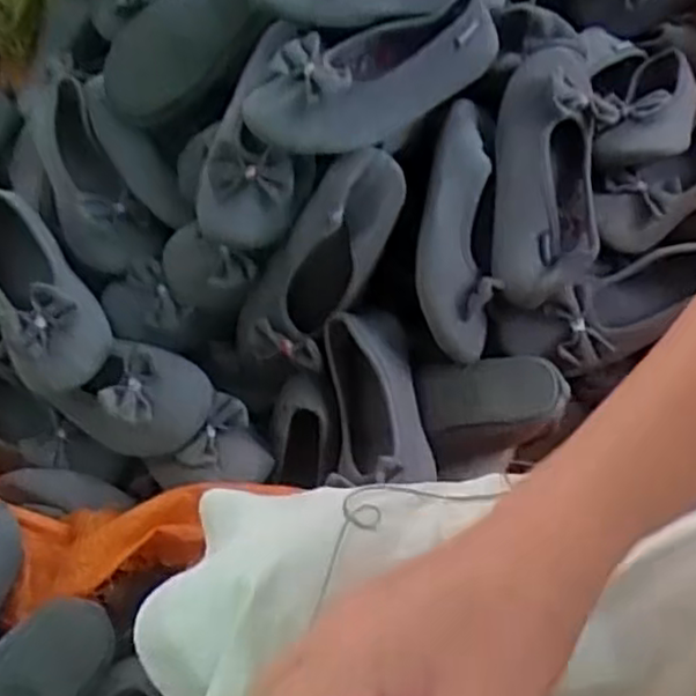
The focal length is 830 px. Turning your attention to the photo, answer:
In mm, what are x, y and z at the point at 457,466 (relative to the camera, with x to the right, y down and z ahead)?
(99, 108, 748)

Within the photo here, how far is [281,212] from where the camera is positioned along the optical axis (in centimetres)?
74.5

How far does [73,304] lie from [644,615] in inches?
22.66

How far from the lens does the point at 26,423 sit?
84.1 cm

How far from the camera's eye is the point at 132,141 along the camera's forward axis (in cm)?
89.5

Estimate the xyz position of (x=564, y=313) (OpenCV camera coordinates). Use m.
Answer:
(0.189, -0.030, 0.718)

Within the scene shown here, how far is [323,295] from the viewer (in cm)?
74.5

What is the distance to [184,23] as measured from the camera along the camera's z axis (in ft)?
2.733

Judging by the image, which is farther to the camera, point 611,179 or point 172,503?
point 611,179

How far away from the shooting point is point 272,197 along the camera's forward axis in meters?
0.744

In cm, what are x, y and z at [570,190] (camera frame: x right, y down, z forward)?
(20.5, -14.5, 75.6)

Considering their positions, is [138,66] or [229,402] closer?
[229,402]

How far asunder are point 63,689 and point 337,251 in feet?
1.322

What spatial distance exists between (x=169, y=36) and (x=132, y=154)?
12.8 centimetres

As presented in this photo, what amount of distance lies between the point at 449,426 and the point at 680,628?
0.351 m

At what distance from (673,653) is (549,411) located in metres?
0.340

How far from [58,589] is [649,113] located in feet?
2.196

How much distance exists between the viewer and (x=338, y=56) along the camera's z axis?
0.769m

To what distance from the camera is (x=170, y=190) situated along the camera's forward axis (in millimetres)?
857

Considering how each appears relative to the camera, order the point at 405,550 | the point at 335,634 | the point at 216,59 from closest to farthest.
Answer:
the point at 335,634 → the point at 405,550 → the point at 216,59

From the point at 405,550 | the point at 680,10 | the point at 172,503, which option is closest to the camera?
the point at 405,550

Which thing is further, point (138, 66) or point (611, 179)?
point (138, 66)

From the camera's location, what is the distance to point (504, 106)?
751 millimetres
